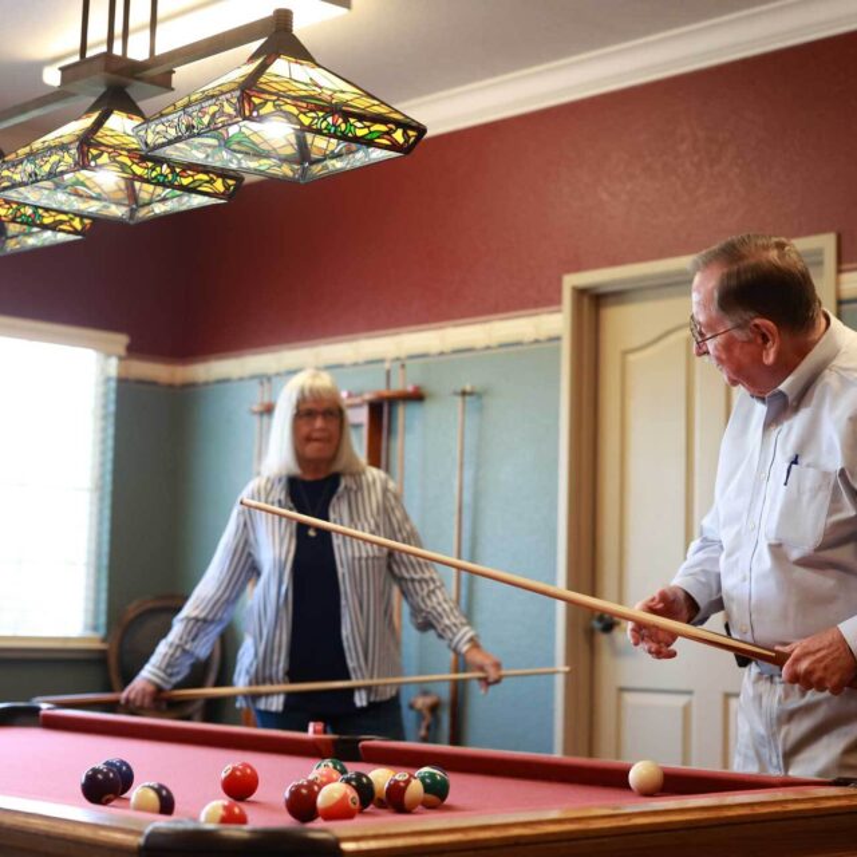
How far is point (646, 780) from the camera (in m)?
2.211
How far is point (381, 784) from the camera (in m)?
2.111
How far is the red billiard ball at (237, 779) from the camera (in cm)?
212.3
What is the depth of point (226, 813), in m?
1.688
